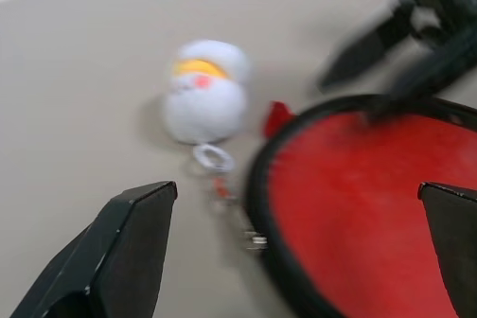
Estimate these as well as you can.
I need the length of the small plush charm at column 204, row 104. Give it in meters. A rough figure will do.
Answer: 0.07
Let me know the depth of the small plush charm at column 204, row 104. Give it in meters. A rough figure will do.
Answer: 0.20
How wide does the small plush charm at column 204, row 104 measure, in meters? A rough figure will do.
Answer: 0.05
